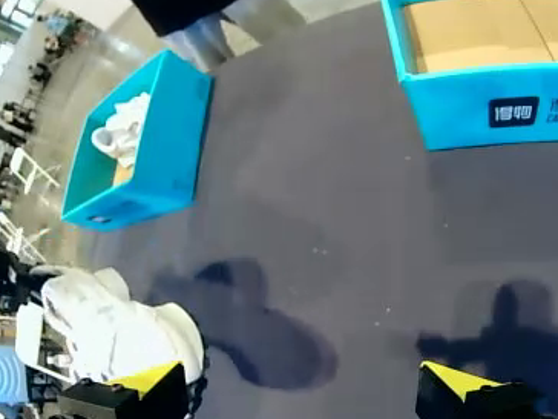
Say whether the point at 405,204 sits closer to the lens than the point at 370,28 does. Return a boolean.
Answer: true
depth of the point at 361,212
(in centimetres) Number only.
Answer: 39.9
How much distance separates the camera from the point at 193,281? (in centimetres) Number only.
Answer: 53.2
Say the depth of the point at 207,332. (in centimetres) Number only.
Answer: 48.5
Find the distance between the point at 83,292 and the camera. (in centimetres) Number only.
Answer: 25.7
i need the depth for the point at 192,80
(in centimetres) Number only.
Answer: 62.3
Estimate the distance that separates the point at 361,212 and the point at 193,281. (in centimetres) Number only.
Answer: 30.8
